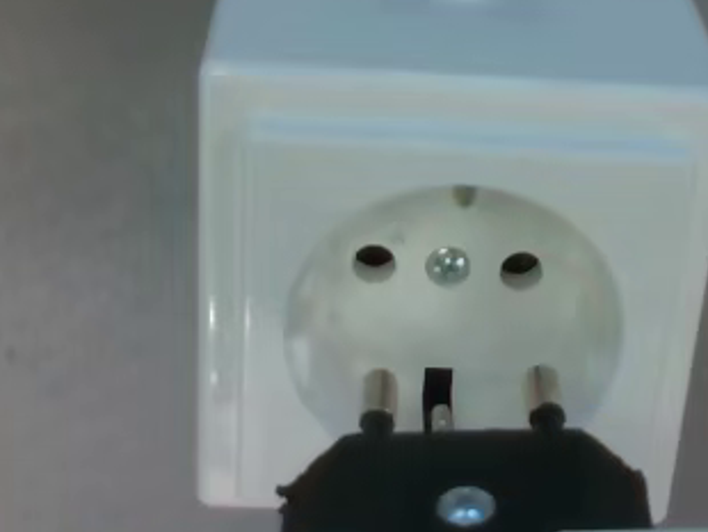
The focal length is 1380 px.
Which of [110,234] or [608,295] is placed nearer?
[608,295]

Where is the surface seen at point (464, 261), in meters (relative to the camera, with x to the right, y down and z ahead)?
(0.014, -0.001, 0.179)

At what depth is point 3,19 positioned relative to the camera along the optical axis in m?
0.20

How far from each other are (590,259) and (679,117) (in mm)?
22

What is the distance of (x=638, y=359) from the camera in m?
0.17

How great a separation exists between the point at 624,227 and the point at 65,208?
0.309ft

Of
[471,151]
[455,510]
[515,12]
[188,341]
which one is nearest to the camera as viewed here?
[455,510]

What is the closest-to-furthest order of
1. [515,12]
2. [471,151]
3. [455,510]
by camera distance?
[455,510] → [471,151] → [515,12]

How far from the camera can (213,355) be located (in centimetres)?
16.9

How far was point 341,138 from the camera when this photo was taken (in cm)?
15.3

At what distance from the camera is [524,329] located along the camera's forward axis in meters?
0.18

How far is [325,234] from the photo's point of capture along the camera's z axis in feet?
0.52

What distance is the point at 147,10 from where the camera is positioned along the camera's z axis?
200mm

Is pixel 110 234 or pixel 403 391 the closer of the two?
pixel 403 391

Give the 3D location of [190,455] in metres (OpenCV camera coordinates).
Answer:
(-0.027, 0.031, 0.236)

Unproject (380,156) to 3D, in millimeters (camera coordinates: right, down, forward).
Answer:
(3, -12, 154)

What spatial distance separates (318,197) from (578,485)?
52 mm

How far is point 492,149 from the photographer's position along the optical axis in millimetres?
153

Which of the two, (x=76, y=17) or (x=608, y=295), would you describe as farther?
(x=76, y=17)

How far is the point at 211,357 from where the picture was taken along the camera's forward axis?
16.9 centimetres
